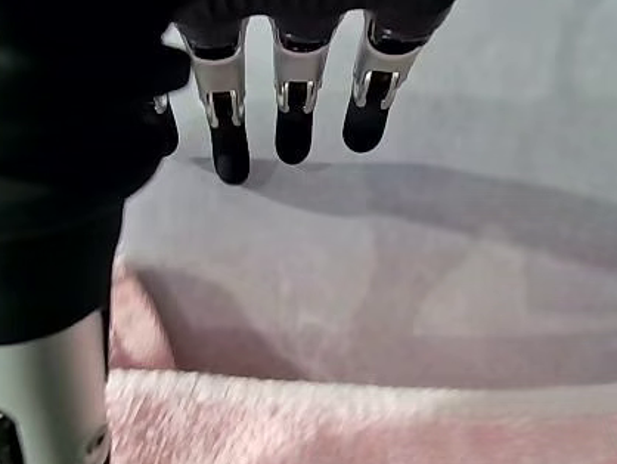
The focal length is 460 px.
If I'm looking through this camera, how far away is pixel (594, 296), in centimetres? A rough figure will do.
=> 26 cm from the camera.
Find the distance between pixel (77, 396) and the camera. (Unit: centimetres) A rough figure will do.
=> Pixel (77, 396) sits about 7 cm away.
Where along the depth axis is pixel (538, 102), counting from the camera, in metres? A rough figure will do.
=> About 0.26 m.
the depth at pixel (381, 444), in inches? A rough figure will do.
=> Pixel (381, 444) sits about 7 in away.
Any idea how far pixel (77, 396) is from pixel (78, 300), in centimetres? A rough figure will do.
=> About 2 cm.
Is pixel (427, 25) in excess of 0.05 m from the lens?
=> Yes.
